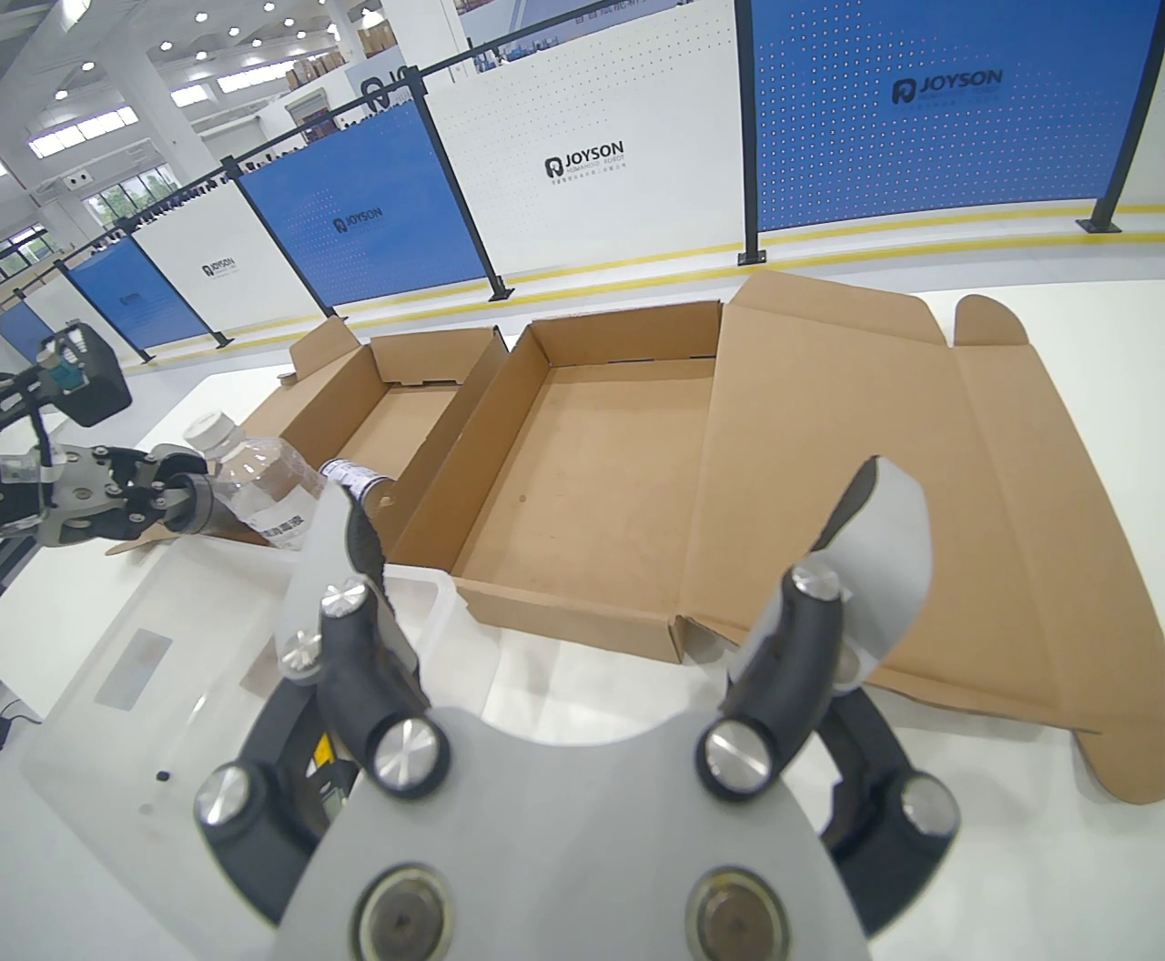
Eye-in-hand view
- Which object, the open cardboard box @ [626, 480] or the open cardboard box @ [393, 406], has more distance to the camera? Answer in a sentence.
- Of the open cardboard box @ [626, 480] and the open cardboard box @ [393, 406], the one sitting further away is the open cardboard box @ [393, 406].
